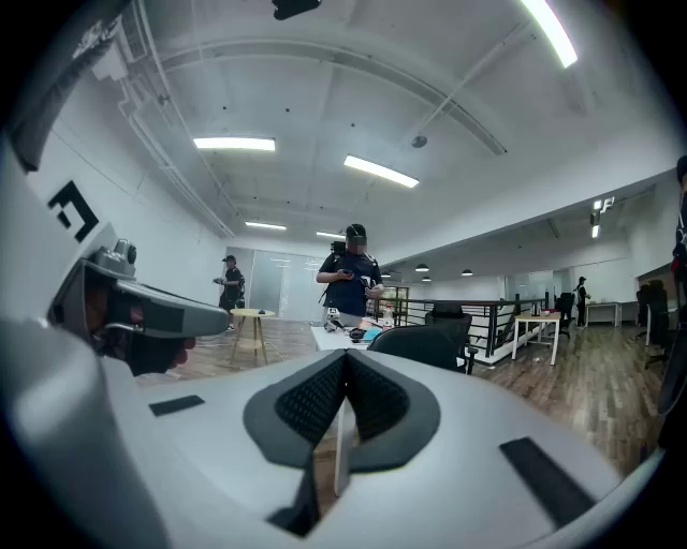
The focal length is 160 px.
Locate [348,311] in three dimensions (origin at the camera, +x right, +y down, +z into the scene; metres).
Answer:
(0.031, 0.378, 1.451)

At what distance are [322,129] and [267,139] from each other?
43.52 inches

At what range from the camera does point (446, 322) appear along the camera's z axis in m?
1.607

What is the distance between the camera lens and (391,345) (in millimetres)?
516

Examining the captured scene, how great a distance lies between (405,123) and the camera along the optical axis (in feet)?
6.577

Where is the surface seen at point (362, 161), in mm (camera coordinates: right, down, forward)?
(245, -1539, 2035)

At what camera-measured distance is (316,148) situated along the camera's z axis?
2759 millimetres

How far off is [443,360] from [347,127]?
10.825ft

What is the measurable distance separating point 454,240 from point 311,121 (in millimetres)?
3457

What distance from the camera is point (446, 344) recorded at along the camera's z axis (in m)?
0.574

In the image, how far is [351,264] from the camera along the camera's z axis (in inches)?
60.01

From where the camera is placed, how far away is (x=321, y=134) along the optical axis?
95.31 inches

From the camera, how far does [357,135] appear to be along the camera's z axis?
7.861 ft

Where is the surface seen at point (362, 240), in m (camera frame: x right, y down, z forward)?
(0.161, -0.274, 1.486)

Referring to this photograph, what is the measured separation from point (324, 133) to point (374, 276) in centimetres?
271.9

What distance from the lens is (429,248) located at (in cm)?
357.3
